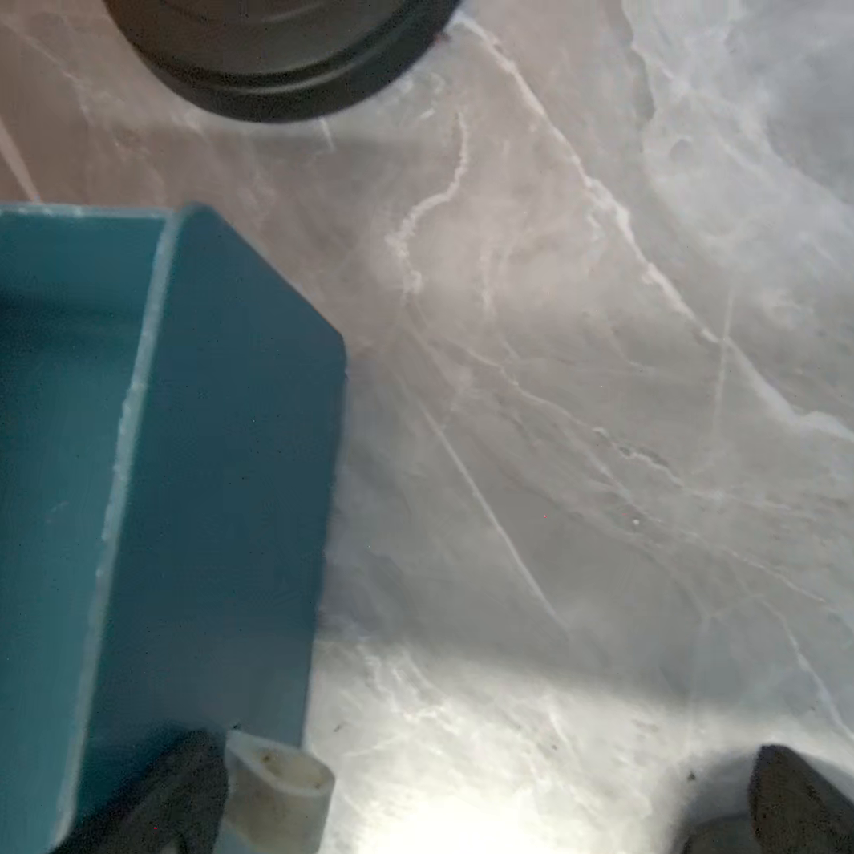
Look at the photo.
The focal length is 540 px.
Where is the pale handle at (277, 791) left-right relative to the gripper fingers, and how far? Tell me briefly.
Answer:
Probably 4.0 cm to the left.
